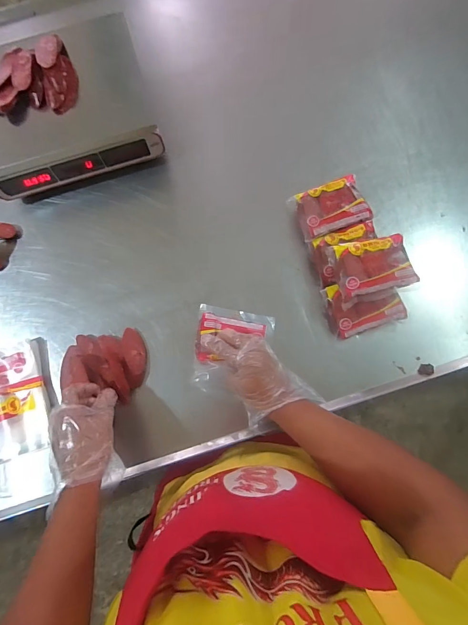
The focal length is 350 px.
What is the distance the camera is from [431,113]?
75.0 centimetres

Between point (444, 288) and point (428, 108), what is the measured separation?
406mm

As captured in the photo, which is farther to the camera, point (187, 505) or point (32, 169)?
point (32, 169)

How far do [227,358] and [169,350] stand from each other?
0.127m

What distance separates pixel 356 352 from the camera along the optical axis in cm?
66.4

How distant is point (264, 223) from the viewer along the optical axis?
70.1 centimetres

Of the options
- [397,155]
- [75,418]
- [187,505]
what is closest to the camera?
[187,505]

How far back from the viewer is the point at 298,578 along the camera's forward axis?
0.268 metres

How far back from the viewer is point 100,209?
731 millimetres

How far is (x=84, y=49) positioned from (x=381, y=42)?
65.9 cm

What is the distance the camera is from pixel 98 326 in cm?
69.4

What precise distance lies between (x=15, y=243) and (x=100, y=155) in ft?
0.846

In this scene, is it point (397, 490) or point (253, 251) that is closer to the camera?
point (397, 490)

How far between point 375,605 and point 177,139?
816 mm

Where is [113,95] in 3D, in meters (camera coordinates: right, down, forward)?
(-0.253, -0.457, 0.727)

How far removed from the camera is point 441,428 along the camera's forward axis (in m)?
1.425

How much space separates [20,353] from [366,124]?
831 mm

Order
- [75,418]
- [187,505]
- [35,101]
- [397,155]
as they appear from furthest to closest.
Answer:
[397,155]
[35,101]
[75,418]
[187,505]

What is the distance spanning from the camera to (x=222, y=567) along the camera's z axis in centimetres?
29.8

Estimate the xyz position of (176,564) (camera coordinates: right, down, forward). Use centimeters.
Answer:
(-5.1, 22.5, 30.8)

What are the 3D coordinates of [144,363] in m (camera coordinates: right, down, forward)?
(-0.171, 0.097, 0.658)

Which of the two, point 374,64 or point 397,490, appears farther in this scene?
point 374,64

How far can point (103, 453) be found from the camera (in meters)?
0.516
